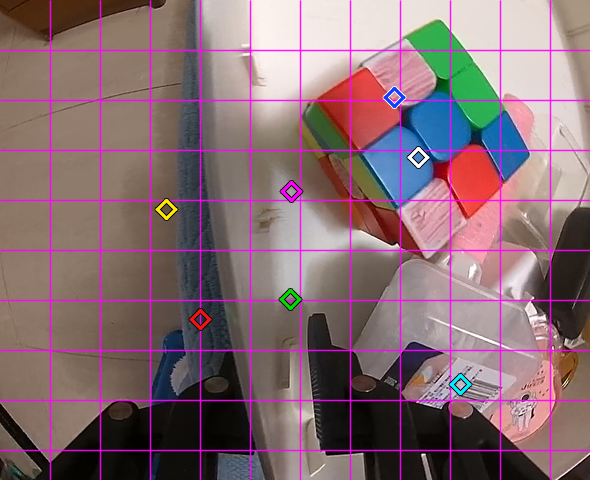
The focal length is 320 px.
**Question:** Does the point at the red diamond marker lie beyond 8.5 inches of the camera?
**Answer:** nope

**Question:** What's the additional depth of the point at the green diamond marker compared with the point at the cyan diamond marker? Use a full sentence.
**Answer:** The point at the green diamond marker is more remote from the camera than the point at the cyan diamond marker by 2.3 inches.

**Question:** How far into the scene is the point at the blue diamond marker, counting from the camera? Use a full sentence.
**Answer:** From the viewpoint of this photo, the point at the blue diamond marker is 3.6 inches away.

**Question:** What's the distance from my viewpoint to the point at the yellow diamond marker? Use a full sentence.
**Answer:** Along the camera's viewing axis, the point at the yellow diamond marker is 36.0 inches out.

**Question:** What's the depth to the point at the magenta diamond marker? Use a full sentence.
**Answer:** The z-distance from the camera to the point at the magenta diamond marker is 6.1 inches.

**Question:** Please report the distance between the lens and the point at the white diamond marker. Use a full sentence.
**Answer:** From the lens, the point at the white diamond marker is about 3.7 inches away.

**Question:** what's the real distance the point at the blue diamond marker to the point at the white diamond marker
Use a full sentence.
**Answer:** A straight line from the point at the blue diamond marker to the point at the white diamond marker would be 0.8 inches long.

